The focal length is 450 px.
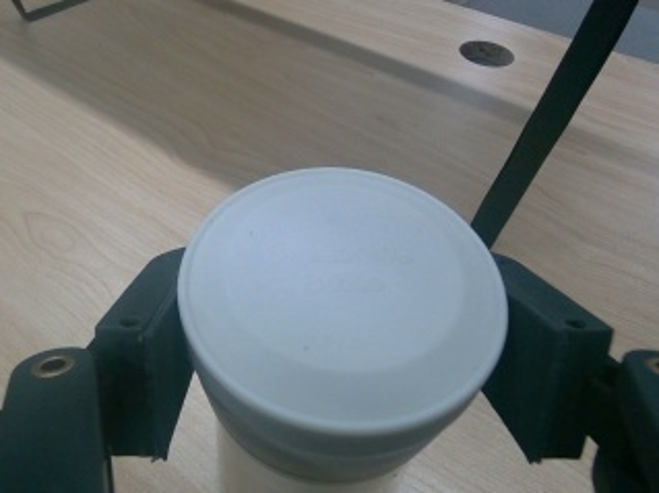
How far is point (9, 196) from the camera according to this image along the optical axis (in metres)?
0.381

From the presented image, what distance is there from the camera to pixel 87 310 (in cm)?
31.5

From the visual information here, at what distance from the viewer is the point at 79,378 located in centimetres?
6.0

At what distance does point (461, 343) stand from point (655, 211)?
46.4cm

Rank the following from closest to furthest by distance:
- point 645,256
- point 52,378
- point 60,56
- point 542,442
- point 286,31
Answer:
point 52,378 → point 542,442 → point 645,256 → point 60,56 → point 286,31

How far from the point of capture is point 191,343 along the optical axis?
0.073 meters

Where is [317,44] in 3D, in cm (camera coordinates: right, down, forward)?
(-1.8, -28.0, 62.2)

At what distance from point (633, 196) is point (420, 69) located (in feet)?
0.945

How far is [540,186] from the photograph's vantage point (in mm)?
457

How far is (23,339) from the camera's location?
29.4 cm

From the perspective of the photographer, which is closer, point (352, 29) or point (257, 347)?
point (257, 347)

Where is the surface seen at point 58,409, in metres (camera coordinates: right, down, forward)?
(-0.035, 0.021, 0.054)

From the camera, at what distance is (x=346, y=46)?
24.58 inches

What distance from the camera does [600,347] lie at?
0.247ft

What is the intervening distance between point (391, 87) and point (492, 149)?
149 millimetres

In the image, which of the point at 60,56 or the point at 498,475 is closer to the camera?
the point at 498,475

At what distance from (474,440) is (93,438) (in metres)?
0.279

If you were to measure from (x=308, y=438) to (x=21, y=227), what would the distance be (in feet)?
1.283

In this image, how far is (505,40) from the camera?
0.675 metres

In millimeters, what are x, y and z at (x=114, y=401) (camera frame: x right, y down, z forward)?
(-35, 25, 71)

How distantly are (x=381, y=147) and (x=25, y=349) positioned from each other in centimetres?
36.6

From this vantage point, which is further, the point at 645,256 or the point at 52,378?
the point at 645,256

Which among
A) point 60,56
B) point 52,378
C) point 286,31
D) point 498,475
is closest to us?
point 52,378
